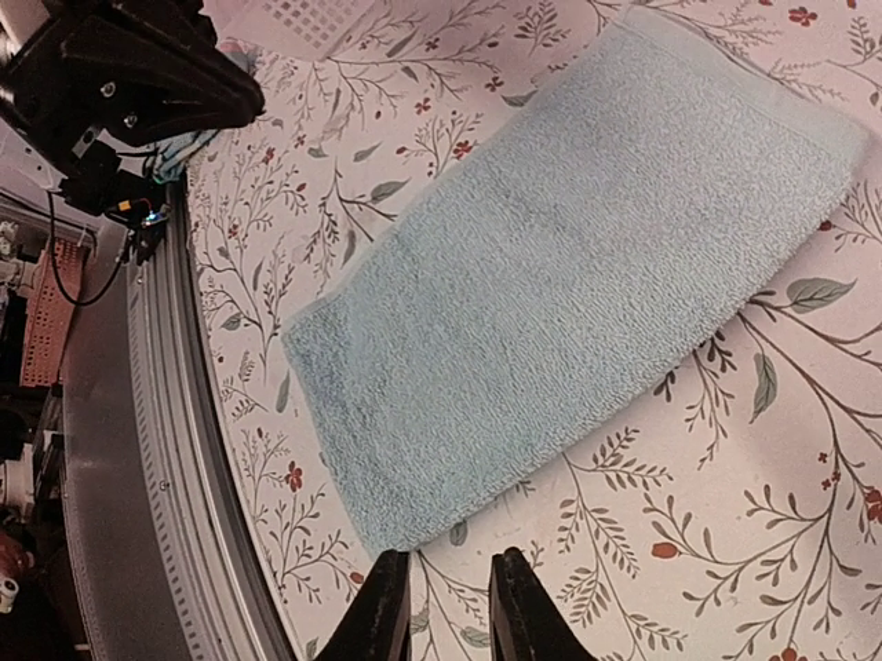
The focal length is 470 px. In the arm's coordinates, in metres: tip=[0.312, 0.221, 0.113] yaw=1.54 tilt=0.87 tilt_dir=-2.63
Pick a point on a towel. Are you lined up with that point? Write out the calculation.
Towel: pixel (543, 285)
Where the gripper would land, going straight down: (587, 504)
Error right in the picture ≈ -0.013 m
Error up in the picture ≈ 0.101 m
Picture right, in the arm's axes = (cos(yaw), sin(yaw)) = (cos(1.54), sin(1.54)) = (0.031, 1.000)
Picture up, in the arm's axes = (-sin(yaw), cos(yaw)) = (-1.000, 0.031)
Move = error right × picture right + error up × picture up = -0.013 × (0.031, 1.000) + 0.101 × (-1.000, 0.031) = (-0.101, -0.010) m
New position = tip + move = (0.312, 0.221) + (-0.101, -0.010) = (0.211, 0.211) m
Length of the move = √((-0.101)² + (-0.010)²) = 0.101 m
Lined up (within 0.02 m)? 0.101 ≥ 0.02, so no
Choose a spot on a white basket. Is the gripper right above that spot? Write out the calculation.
White basket: pixel (310, 30)
Where the gripper would land, going straight down: (587, 504)
Error right in the picture ≈ -0.179 m
Error up in the picture ≈ 0.373 m
Picture right, in the arm's axes = (cos(yaw), sin(yaw)) = (cos(1.54), sin(1.54)) = (0.031, 1.000)
Picture up, in the arm's axes = (-sin(yaw), cos(yaw)) = (-1.000, 0.031)
Move = error right × picture right + error up × picture up = -0.179 × (0.031, 1.000) + 0.373 × (-1.000, 0.031) = (-0.379, -0.167) m
New position = tip + move = (0.312, 0.221) + (-0.379, -0.167) = (-0.067, 0.054) m
Length of the move = √((-0.379)² + (-0.167)²) = 0.414 m
Lined up (within 0.02 m)? 0.414 ≥ 0.02, so no
